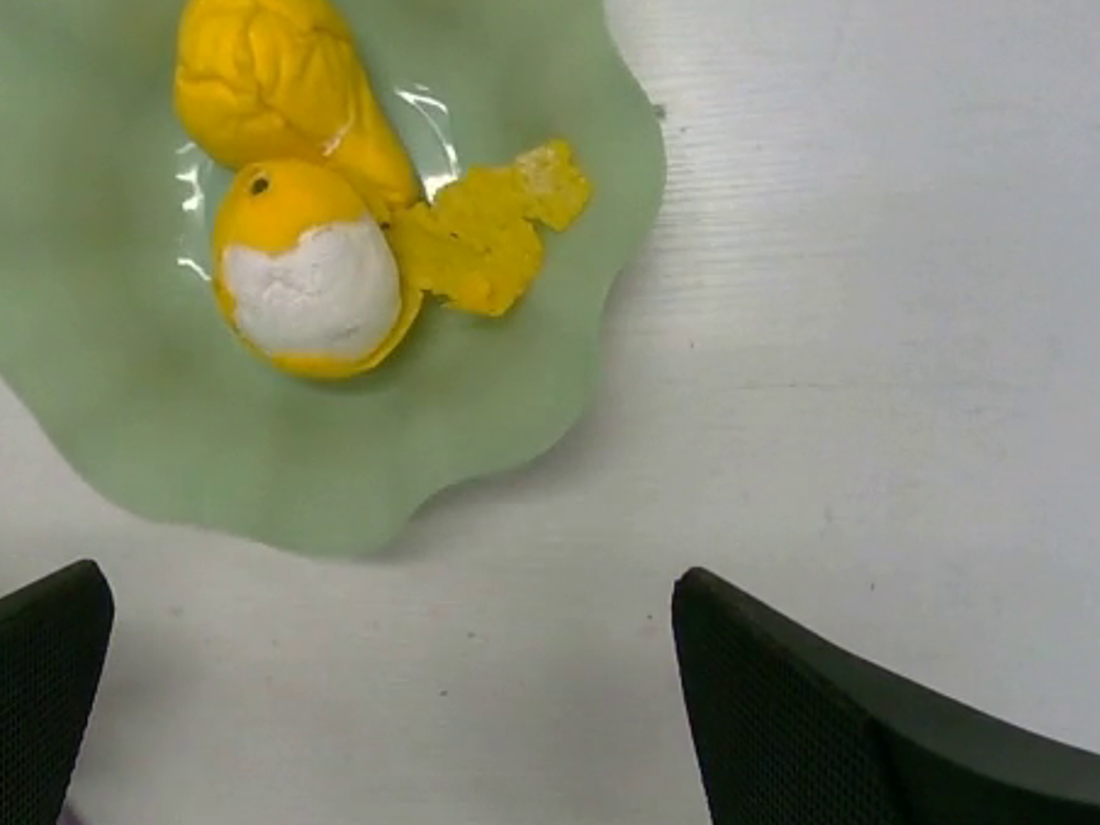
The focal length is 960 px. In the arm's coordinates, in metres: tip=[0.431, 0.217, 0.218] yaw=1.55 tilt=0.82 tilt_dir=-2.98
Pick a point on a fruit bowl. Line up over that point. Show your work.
Fruit bowl: pixel (83, 198)
Going straight down, the gripper lands at: (516, 478)
Error right in the image ~ -0.147 m
Error up in the image ~ 0.097 m
Image right, in the arm's axes = (cos(yaw), sin(yaw)) = (cos(1.55), sin(1.55)) = (0.021, 1.000)
Image up, in the arm's axes = (-sin(yaw), cos(yaw)) = (-1.000, 0.021)
Move = error right * image right + error up * image up = -0.147 * (0.021, 1.000) + 0.097 * (-1.000, 0.021) = (-0.100, -0.145) m
Target = tip + move = (0.431, 0.217) + (-0.100, -0.145) = (0.331, 0.072) m
Distance to move = sqrt((-0.100)**2 + (-0.145)**2) = 0.176 m
Lined up before moving (within 0.02 m)? 0.176 >= 0.02, so no
